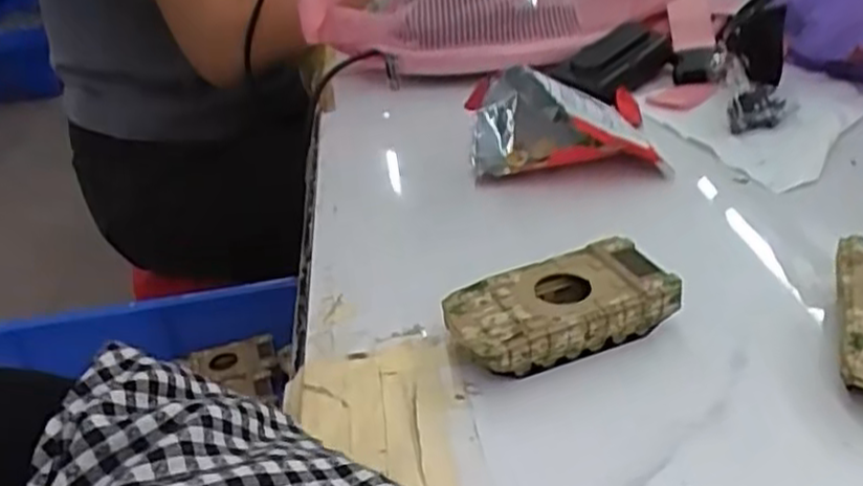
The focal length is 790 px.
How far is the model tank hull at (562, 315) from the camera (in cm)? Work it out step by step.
Edges: (457, 346), (675, 274)
Physical size ≈ 10.1 cm
Size in the image = sqrt((675 - 457)^2 + (346 - 274)^2) = 230 px
Depth = focal length * physical size / size in the image = 790 * 10.1 / 230 = 34.7 cm
